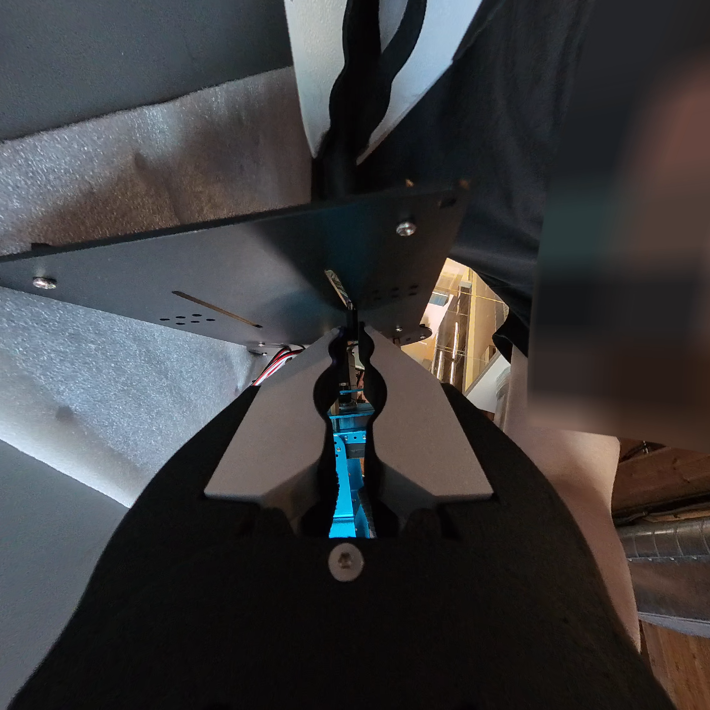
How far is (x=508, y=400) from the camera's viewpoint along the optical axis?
1.161 ft

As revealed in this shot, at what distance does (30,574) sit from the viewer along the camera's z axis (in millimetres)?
122

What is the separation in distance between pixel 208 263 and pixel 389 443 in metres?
0.073

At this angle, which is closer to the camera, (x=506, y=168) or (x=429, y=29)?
(x=429, y=29)

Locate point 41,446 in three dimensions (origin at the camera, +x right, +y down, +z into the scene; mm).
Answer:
(-115, 34, 109)

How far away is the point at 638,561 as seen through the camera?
61.76 inches

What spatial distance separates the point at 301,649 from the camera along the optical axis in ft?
0.135

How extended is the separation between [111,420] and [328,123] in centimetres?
17.1

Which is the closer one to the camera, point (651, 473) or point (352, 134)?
point (352, 134)

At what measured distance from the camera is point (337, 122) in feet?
0.462

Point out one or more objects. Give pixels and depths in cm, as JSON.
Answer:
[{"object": "black panel", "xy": [230, 269], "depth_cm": 9.2}]

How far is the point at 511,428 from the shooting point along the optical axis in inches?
12.91

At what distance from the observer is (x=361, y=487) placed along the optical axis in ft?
0.756

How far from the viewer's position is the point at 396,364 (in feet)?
0.344

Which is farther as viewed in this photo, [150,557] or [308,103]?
[308,103]

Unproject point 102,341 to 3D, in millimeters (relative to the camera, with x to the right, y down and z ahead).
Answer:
(-104, -6, 123)

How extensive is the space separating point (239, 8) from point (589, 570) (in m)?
0.252

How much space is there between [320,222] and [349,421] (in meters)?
0.170
